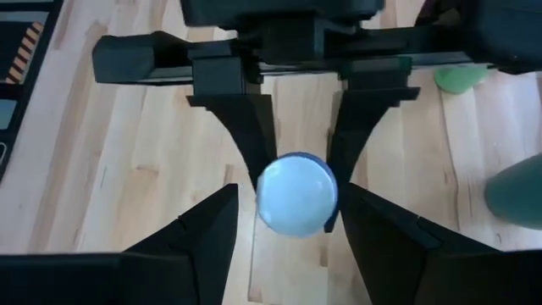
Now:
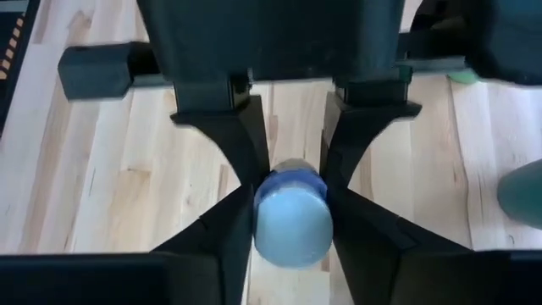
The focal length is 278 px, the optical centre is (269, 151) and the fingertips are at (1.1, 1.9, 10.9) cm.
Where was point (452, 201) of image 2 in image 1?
[443, 201]
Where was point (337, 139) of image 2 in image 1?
[341, 123]
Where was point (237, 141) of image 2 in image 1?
[246, 126]
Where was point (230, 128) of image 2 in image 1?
[242, 111]
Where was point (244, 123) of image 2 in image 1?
[254, 106]
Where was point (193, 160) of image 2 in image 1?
[200, 160]
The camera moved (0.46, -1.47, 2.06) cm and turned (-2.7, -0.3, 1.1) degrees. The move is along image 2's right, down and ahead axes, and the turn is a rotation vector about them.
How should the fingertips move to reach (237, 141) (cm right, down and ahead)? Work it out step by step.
Match in image 1: (246, 126)
Lens distortion: small
With the camera's turn undone = (246, 126) rotated by (2.7, 0.3, -1.1) degrees = (247, 113)
Parallax in y = 113 - 141 = -28 px
Pixels from centre = 113 - 151 = -38 px
Depth = (focal length · move down - pixels from centre · move ahead) / parallax = (278 · (-1.47) - (-38) · 2.06) / (-28) = (-408.66 - (-78.28)) / (-28) = -330.38 / (-28) = 11.8 cm
Right of the camera = (x - centre x) · depth / focal length = (237 - 269) · 11.8 / 278 = -1.4 cm
Down from the camera = (y - centre y) · depth / focal length = (141 - 151) · 11.8 / 278 = -0.4 cm
From the fingertips = (right, down, depth) - fingertips = (-1.4, -0.4, 11.8) - (1.1, 1.9, 10.9) = (-2.5, -2.3, 0.9) cm
Would the fingertips close on that exact spot? no
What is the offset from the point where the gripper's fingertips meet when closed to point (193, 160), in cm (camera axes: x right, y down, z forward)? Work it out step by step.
Match in image 1: (200, 160)
Lens distortion: small
With the camera's turn undone = (200, 160) rotated by (2.7, 0.3, -1.1) degrees = (202, 148)
Parallax in y = 148 - 160 = -12 px
Pixels from centre = 148 - 151 = -3 px
Depth = (focal length · move down - pixels from centre · move ahead) / parallax = (278 · (-1.47) - (-3) · 2.06) / (-12) = (-408.66 - (-6.18)) / (-12) = -402.48 / (-12) = 33.5 cm
Right of the camera = (x - centre x) · depth / focal length = (193 - 269) · 33.5 / 278 = -9.2 cm
Down from the camera = (y - centre y) · depth / focal length = (160 - 151) · 33.5 / 278 = 1.1 cm
From the fingertips = (right, down, depth) - fingertips = (-9.2, 1.1, 33.5) - (1.1, 1.9, 10.9) = (-10.3, -0.8, 22.6) cm
Would the fingertips close on that exact spot? no
